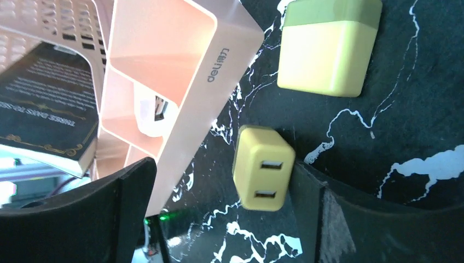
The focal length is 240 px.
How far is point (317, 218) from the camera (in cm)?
9.8
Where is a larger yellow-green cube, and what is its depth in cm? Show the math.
Location: (328, 46)
Endpoints: (281, 37), (372, 50)
Size in pixels = sqrt((372 - 281)^2 + (50 - 37)^2) = 92 px
Actual size ≈ 4.4 cm
Distance = focal length * actual size / size in pixels = 240 * 4.4 / 92 = 11.5 cm
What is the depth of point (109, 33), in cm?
22.2
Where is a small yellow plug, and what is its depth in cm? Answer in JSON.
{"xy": [262, 167], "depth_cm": 12.7}
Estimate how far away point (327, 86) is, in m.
0.110
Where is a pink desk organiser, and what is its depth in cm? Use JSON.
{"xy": [180, 70], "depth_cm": 22.0}
